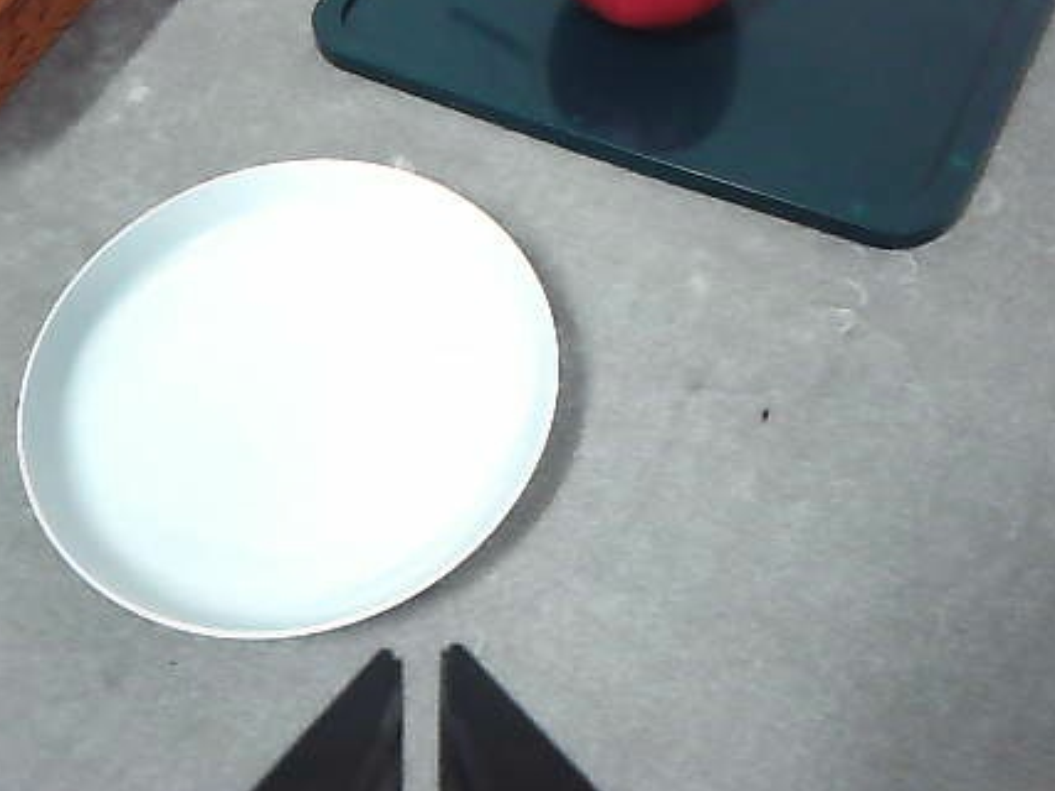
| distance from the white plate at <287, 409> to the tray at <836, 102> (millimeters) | 236 |
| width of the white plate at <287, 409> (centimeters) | 18.6 |
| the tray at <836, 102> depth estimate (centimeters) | 42.1 |
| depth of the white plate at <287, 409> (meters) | 0.386 |
